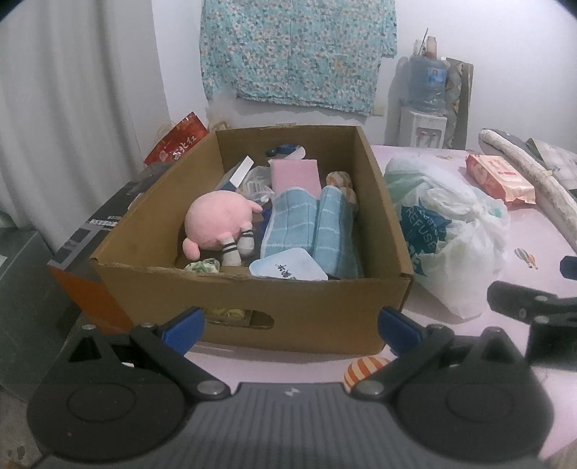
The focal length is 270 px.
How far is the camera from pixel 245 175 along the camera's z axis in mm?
405

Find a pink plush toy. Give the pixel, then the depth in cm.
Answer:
(216,224), 31.0 cm

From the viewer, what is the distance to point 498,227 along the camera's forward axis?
236mm

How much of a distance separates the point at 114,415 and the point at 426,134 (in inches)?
49.99

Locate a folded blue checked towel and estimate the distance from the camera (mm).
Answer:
[307,224], 290 mm

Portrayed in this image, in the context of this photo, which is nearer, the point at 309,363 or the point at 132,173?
the point at 309,363

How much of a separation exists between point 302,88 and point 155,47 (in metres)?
0.618

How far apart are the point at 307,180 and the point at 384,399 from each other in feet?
1.137

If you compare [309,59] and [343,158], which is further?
[309,59]

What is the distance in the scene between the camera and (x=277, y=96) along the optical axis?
1.030 meters

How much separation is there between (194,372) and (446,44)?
1.494 m

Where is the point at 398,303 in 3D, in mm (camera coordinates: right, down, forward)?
(73, 38, 176)

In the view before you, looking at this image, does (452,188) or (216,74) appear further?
(216,74)

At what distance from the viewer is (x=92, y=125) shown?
0.885 m

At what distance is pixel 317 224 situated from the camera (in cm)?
29.0

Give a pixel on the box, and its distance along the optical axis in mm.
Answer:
(252, 299), 194 mm

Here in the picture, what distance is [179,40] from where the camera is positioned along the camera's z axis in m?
0.739

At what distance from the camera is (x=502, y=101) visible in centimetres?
103.3

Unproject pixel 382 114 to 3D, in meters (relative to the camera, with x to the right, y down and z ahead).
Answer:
(0.396, -0.588, 1.057)

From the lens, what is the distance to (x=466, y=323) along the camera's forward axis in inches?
10.02
